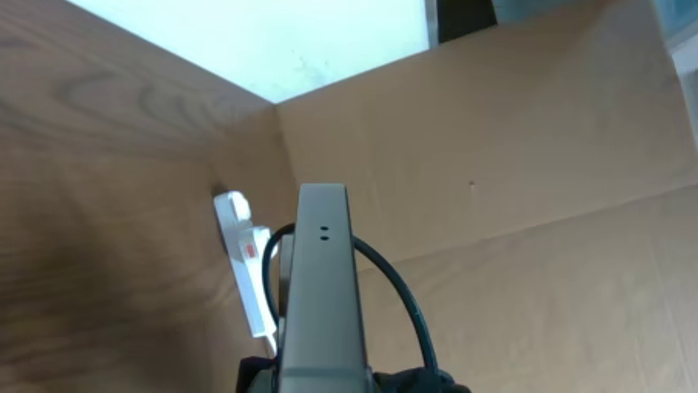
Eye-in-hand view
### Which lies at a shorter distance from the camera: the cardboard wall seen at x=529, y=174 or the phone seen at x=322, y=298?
phone

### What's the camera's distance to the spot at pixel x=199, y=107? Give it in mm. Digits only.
739

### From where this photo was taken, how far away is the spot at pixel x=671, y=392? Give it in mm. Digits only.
953

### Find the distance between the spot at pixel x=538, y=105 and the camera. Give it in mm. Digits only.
1001

